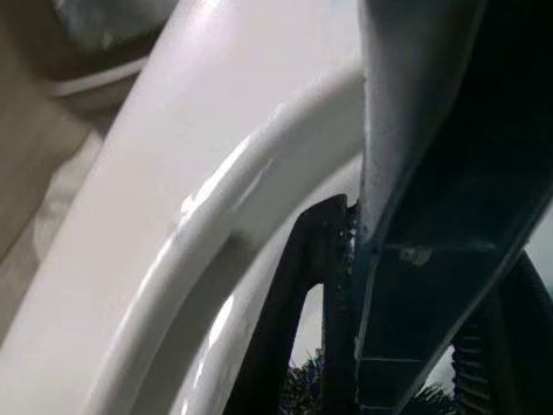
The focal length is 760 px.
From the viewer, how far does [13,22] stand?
47.7 cm

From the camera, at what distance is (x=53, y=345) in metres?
0.262

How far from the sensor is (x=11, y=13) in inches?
18.99

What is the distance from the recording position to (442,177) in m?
0.069

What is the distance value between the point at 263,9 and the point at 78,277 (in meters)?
0.119

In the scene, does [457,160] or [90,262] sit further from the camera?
[90,262]

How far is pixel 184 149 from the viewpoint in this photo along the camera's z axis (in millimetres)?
283

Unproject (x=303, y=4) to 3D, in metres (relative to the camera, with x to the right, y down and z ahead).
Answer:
(0.011, -0.074, 0.288)

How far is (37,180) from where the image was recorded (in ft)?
2.507

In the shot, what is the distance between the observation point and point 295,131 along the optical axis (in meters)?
0.292

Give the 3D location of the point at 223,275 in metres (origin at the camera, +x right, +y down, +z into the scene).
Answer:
(-0.021, 0.029, 0.319)

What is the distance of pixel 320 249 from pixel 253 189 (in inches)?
7.27

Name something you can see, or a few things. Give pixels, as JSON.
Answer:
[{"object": "slim dark-blue toilet brush", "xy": [464, 76]}]

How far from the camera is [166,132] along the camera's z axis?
0.286 metres

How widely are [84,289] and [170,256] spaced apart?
3.1 cm

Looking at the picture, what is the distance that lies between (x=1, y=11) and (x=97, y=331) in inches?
11.52
